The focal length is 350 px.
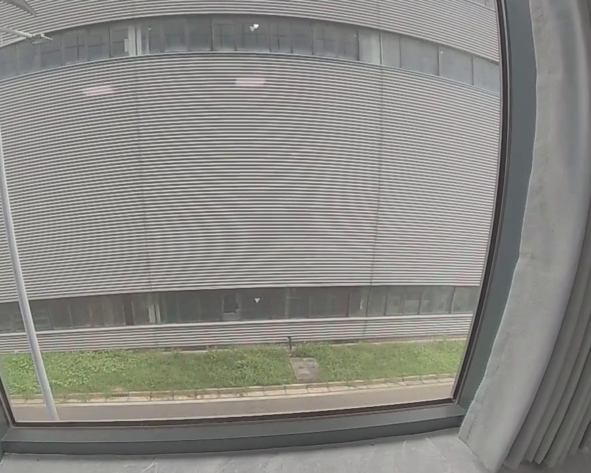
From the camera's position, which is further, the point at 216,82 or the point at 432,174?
the point at 432,174

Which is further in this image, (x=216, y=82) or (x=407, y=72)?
(x=407, y=72)

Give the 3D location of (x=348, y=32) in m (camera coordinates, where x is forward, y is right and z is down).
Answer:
(0.843, 0.140, -0.488)

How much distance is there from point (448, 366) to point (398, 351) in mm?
215

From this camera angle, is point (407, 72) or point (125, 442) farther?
point (407, 72)

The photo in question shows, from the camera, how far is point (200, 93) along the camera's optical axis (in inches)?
30.32

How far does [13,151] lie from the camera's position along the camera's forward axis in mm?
662

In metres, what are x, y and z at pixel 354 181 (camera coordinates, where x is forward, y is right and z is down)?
(0.893, 0.143, -0.134)

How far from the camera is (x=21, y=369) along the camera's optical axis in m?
0.71

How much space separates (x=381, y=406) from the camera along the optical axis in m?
1.01

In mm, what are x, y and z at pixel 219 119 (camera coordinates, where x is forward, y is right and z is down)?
(789, -158, -265)

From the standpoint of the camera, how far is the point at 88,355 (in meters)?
0.76

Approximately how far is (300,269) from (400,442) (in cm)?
58.9

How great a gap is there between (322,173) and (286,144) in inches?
4.20

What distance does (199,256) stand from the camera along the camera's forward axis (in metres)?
0.81

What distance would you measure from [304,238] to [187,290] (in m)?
0.31

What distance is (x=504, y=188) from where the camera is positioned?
0.99m

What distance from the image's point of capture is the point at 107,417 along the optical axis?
0.79 meters

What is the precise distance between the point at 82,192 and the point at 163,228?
206mm

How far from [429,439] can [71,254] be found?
3.670ft

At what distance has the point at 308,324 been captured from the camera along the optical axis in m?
0.91
